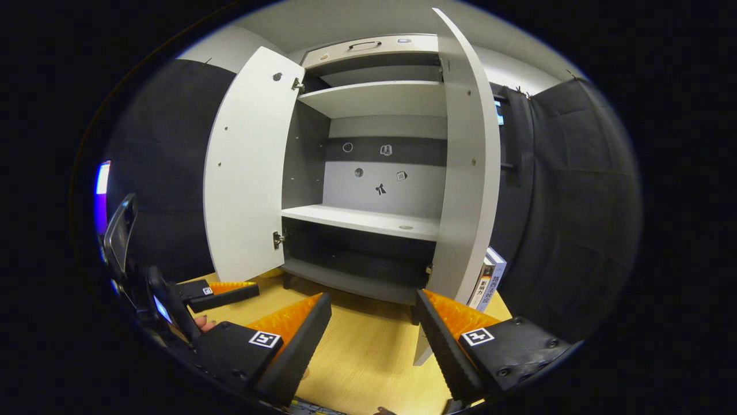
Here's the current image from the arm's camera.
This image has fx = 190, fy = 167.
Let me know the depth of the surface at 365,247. 77.0 centimetres.
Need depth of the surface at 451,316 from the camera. 9.3 centimetres.
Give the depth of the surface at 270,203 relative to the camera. 48.4 centimetres.
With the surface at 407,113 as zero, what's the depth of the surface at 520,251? 28.9 centimetres.
